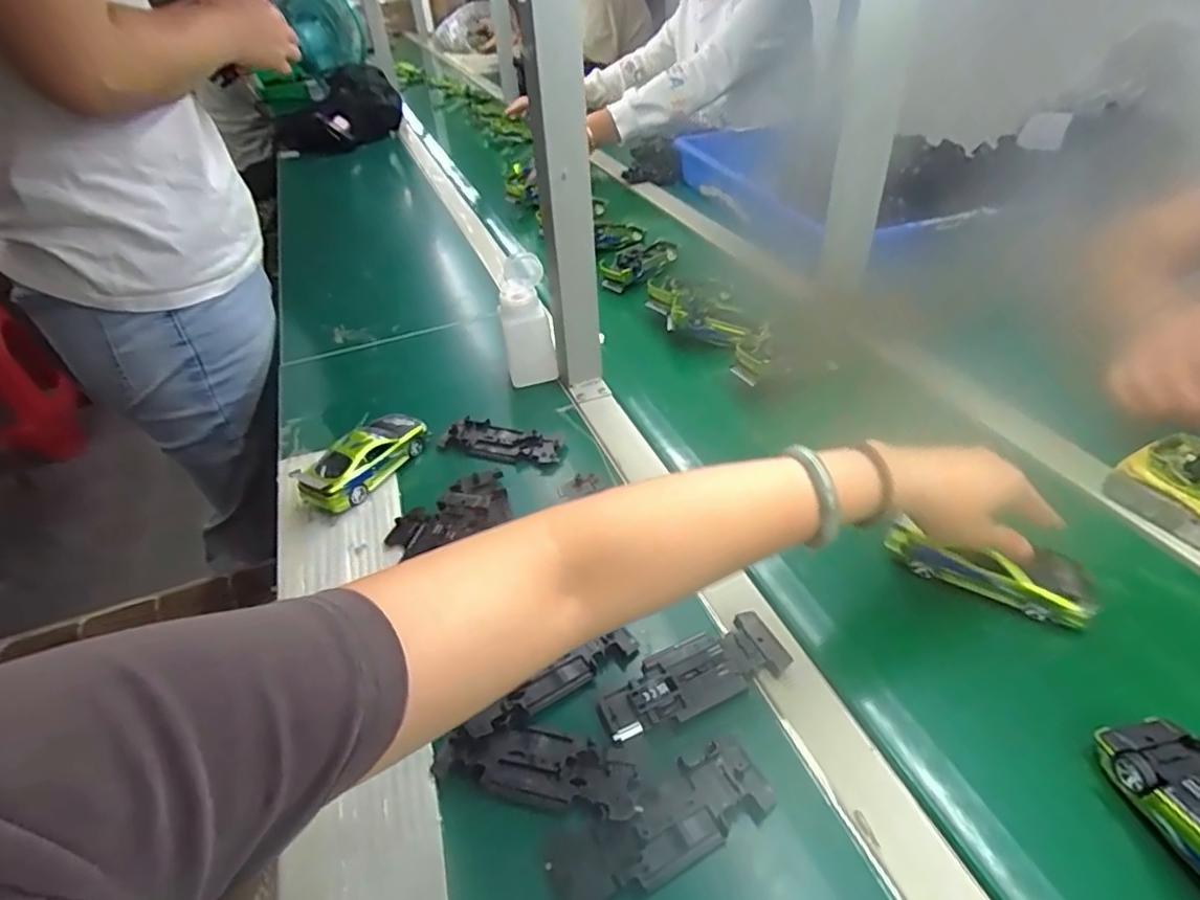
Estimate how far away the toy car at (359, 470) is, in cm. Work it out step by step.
Opposite edges: (307, 504), (419, 419)
True size ≈ 13.3 cm
Apparent size = √((419 − 307)² + (504 − 419)²) = 141 px
Focal length ≈ 630 px
Depth = focal length × true size / apparent size = 630 × 13.3 / 141 = 59.4 cm
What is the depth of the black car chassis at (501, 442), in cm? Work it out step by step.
Opposite edges: (446, 432), (562, 458)
True size ≈ 11.8 cm
Apparent size = √((562 − 446)² + (458 − 432)²) = 119 px
Depth = focal length × true size / apparent size = 630 × 11.8 / 119 = 62.5 cm
